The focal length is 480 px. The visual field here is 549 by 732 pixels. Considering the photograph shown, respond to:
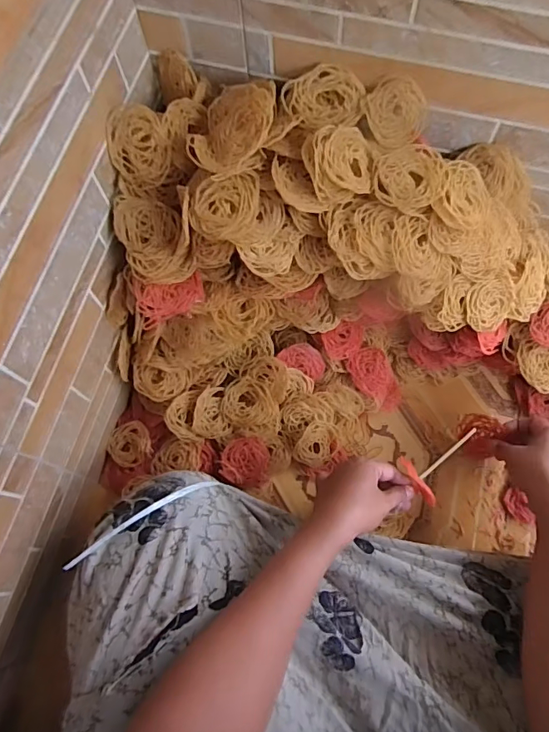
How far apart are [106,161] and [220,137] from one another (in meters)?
0.111

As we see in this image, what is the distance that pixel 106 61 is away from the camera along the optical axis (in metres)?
0.447

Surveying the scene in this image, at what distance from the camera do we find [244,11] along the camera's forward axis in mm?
450

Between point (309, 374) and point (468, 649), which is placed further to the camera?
point (309, 374)

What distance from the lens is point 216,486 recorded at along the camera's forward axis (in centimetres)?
49.8

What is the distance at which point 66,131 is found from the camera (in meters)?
0.412

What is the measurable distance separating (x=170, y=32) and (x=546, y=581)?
2.091 feet

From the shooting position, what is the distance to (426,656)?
0.430 meters

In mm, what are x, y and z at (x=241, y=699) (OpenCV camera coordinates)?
(-24, 244, 331)

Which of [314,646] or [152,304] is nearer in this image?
[314,646]

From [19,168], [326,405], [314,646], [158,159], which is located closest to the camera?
[19,168]

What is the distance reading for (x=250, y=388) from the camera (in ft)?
1.884

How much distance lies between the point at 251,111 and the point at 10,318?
263mm

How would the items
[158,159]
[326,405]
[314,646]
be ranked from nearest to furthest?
[314,646]
[158,159]
[326,405]

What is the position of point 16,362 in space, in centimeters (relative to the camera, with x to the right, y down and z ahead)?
(-20.8, -0.1, 40.3)

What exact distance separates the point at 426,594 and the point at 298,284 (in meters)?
0.331

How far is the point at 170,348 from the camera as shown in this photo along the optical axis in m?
0.571

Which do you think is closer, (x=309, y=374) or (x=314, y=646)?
(x=314, y=646)

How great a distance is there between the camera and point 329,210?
1.466 feet

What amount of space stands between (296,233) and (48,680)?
56.5 cm

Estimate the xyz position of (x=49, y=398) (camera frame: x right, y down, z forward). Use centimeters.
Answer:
(-20.8, 3.2, 45.8)

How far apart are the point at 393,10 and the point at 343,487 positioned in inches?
16.12

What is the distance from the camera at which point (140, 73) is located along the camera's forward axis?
19.82 inches
